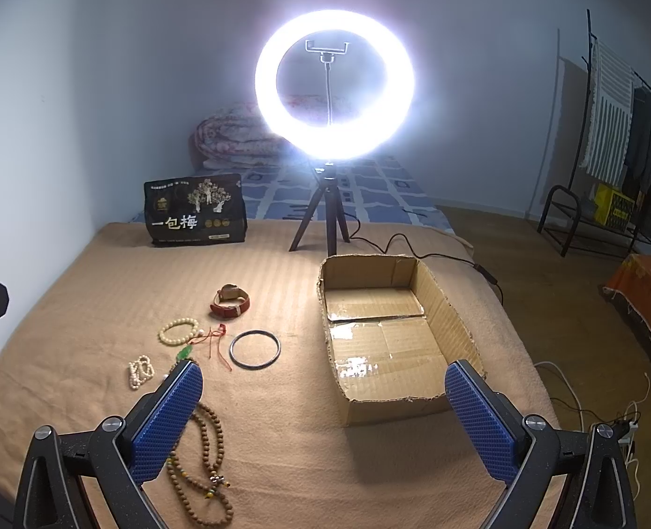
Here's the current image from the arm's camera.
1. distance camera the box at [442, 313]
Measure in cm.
about 38.3 centimeters
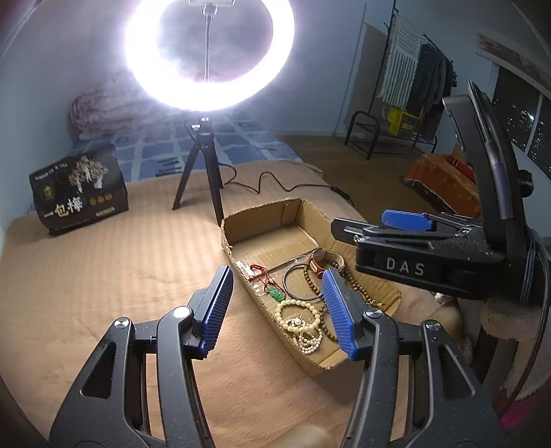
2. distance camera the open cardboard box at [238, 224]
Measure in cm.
about 34.4 centimeters
